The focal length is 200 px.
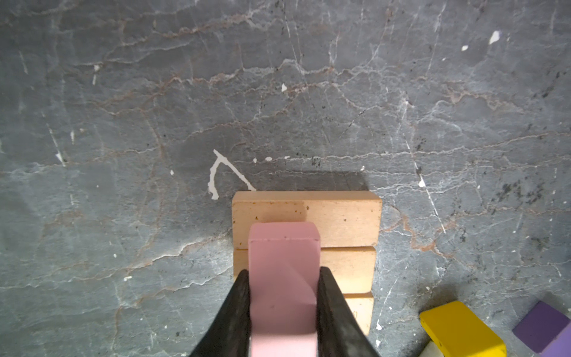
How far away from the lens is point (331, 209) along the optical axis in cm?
9.9

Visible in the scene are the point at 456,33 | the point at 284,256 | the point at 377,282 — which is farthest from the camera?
the point at 377,282

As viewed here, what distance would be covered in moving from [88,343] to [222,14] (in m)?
0.19

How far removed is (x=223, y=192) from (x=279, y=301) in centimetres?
5.6

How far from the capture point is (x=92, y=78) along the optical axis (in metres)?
0.09

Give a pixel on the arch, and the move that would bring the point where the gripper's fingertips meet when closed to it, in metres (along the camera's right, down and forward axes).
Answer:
(460, 330), offset (0.104, 0.038, 0.023)

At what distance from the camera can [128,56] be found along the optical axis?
93mm

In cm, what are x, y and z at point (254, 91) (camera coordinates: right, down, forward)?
(-1.5, -3.6, 10.0)

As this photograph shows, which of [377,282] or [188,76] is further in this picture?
[377,282]

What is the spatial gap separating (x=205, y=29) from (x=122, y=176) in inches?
3.16

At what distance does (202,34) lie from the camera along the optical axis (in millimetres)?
93

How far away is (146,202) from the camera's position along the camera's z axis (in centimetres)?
10.7

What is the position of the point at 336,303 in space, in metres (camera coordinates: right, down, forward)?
(0.019, 0.046, 0.073)

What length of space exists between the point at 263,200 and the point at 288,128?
0.04 meters

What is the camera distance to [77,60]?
9.2cm

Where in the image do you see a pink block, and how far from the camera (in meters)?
(282, 244), 0.080 meters

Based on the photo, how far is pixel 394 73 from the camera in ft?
0.34

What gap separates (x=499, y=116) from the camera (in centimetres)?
11.2

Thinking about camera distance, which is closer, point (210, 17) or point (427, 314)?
point (210, 17)
